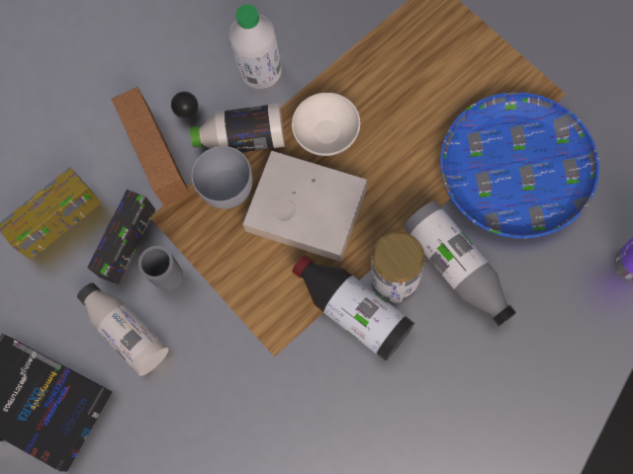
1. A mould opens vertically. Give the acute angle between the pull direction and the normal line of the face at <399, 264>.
0 deg
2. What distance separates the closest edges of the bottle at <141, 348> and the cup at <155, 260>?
0.045 m
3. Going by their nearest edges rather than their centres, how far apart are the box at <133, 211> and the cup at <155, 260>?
0.036 m
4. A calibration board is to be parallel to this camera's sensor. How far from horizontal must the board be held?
17 deg
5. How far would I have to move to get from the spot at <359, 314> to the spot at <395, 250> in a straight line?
0.101 m
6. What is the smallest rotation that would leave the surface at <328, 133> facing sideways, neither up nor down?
90 deg
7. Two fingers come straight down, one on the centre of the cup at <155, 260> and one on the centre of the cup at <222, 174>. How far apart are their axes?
0.151 m
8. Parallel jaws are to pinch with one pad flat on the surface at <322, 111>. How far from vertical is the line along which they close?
35 deg
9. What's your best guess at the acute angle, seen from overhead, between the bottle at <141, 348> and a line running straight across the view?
44 deg
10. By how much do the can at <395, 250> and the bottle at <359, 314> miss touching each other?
0.005 m
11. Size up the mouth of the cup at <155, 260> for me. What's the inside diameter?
0.038 m
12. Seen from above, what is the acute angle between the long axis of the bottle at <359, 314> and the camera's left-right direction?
39 deg
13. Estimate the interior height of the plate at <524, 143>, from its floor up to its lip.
0.023 m
